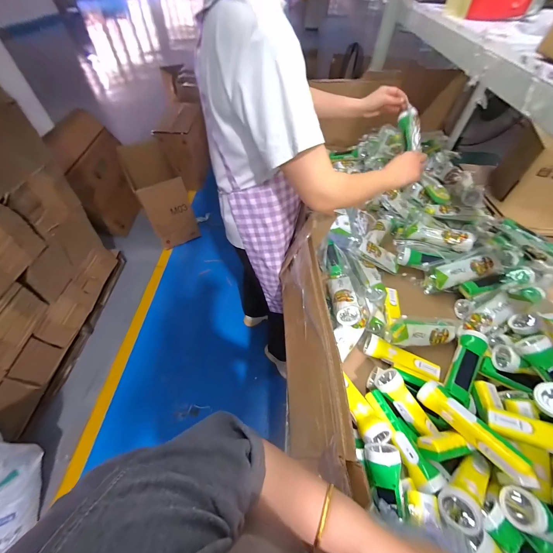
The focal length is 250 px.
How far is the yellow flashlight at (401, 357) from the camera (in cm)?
59.2
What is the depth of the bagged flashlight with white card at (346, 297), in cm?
63.6
